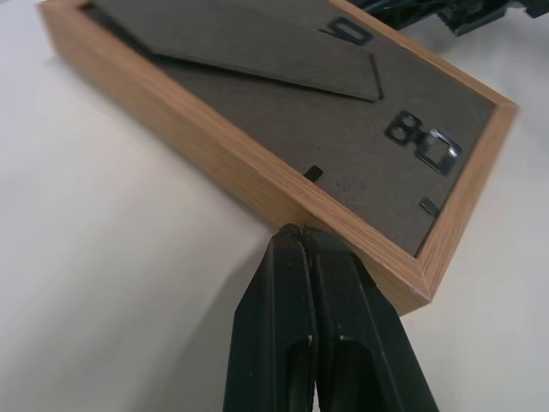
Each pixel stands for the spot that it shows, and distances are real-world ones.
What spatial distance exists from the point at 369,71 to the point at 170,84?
0.266 ft

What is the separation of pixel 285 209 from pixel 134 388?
6.2cm

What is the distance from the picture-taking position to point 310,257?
0.077m

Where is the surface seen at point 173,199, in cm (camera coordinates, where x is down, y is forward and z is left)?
(-0.3, 11.7, 3.5)

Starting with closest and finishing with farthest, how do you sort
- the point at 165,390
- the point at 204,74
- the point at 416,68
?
the point at 165,390
the point at 204,74
the point at 416,68

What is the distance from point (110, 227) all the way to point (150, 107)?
4.0 cm

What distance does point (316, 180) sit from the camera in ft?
0.337

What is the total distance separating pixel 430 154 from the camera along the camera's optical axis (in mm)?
122

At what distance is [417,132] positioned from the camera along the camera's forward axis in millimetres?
127

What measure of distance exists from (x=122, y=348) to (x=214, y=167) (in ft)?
0.188

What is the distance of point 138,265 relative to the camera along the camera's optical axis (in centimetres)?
10.2

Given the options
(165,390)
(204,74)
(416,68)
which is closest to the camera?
(165,390)

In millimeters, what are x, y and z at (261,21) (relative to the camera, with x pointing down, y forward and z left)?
(-74, 134, 5)

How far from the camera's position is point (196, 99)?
106 millimetres

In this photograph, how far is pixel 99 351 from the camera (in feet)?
0.289

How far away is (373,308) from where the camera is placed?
64 millimetres

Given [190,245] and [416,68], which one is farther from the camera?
[416,68]

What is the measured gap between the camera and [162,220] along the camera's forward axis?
0.367ft

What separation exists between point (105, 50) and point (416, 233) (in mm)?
114

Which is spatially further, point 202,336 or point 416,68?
point 416,68

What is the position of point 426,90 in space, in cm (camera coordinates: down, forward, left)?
(-5.0, 14.3, -6.5)

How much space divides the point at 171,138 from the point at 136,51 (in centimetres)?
3.1
